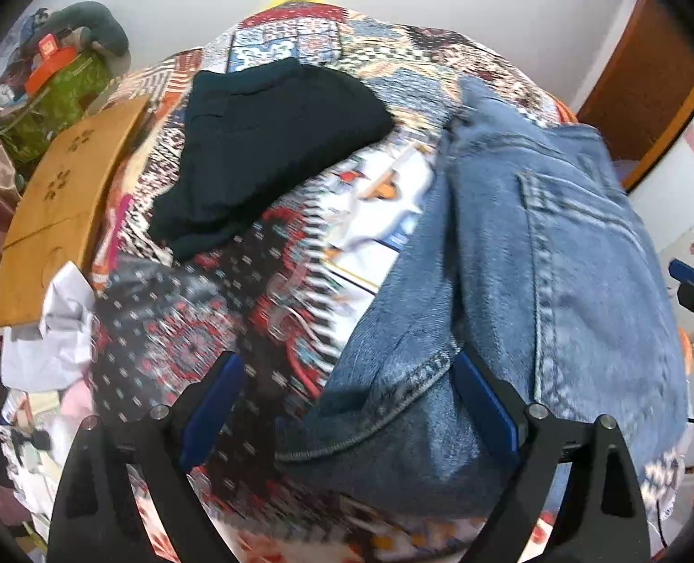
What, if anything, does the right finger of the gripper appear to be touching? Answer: Blue denim fabric
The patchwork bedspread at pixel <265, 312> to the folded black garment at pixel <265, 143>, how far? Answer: Approximately 177 mm.
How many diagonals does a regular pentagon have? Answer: Five diagonals
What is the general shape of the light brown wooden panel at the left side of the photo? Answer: The wooden panel is roughly rectangular.
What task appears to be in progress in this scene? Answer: Folding or arranging clothes
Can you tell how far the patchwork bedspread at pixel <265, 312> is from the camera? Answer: Approximately 168 mm.
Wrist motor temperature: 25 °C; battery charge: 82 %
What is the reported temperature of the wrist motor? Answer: 25 °C
